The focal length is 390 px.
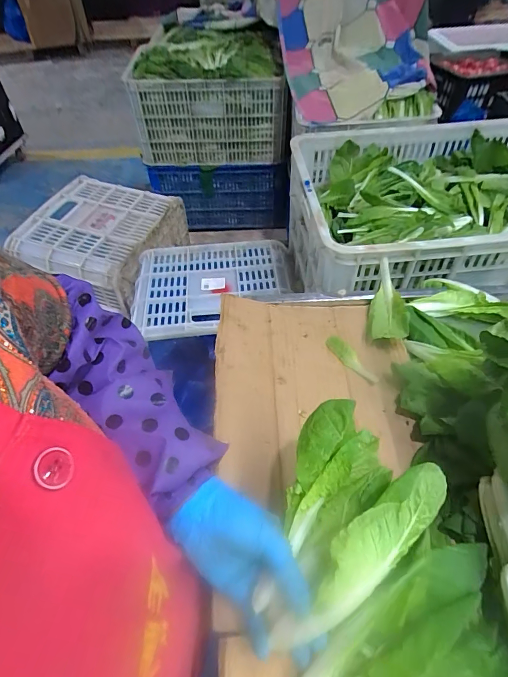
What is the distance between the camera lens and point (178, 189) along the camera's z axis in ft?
5.237

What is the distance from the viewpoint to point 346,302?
0.633m

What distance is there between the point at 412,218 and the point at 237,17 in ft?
3.911

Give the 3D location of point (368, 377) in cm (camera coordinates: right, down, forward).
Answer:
(16.1, 5.5, 55.2)

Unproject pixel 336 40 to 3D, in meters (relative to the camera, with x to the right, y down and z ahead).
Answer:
(0.256, -0.921, 1.217)

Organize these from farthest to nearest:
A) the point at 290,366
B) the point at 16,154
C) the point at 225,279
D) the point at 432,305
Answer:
1. the point at 16,154
2. the point at 225,279
3. the point at 432,305
4. the point at 290,366

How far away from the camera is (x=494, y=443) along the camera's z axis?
40.1 cm

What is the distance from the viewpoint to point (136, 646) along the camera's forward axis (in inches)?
8.63

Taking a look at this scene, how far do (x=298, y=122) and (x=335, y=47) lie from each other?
0.330 m

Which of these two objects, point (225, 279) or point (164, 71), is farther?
point (164, 71)

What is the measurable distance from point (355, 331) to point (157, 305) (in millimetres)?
481

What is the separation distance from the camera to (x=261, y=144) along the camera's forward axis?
1455mm

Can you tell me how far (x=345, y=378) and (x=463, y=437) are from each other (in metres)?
0.166

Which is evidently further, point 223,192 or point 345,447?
point 223,192

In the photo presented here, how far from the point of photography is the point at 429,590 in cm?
36.3

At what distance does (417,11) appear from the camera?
1301mm

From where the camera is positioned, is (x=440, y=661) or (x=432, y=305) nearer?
(x=440, y=661)

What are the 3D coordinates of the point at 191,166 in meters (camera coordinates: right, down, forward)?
(-0.240, -0.658, 1.506)

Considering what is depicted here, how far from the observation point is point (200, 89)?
4.159 feet

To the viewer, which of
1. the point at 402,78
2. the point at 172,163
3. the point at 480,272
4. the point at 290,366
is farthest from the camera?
the point at 172,163

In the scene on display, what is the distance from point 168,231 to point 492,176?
2.679 feet

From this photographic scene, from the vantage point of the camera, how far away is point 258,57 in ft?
4.026

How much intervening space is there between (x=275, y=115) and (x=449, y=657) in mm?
1468
